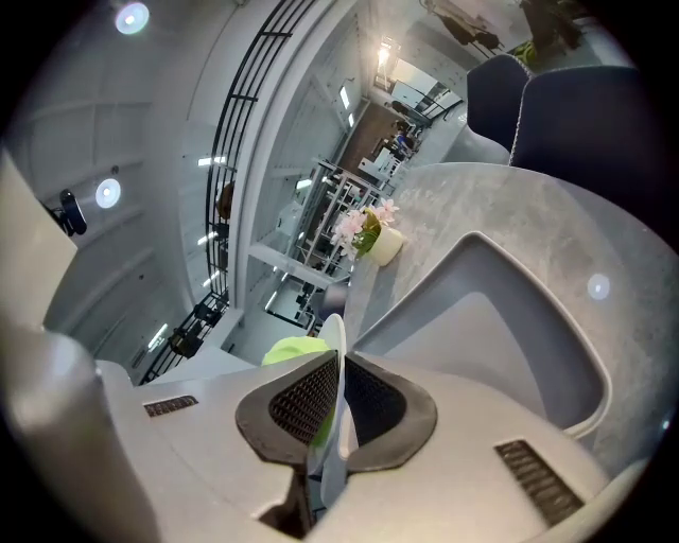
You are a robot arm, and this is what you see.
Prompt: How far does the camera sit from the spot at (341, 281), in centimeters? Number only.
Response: 101.7

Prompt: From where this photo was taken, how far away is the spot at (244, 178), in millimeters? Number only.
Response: 2138

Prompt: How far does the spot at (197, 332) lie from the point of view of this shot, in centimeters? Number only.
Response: 354.7

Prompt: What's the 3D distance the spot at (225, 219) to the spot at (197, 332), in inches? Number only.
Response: 130.2

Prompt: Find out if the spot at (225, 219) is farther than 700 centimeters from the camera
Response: No

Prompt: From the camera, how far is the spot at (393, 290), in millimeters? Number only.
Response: 403

